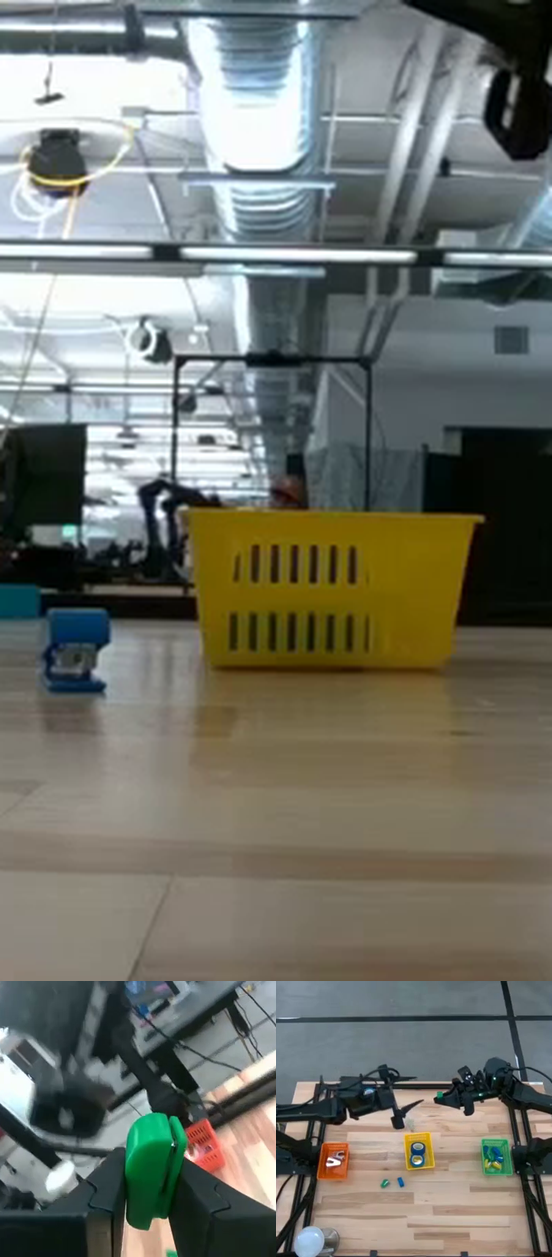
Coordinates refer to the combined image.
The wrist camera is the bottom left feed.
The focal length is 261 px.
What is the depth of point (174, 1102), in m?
0.623
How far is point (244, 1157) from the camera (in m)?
0.537
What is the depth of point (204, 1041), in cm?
332.2
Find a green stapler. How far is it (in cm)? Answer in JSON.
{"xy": [153, 1165], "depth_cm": 8.0}
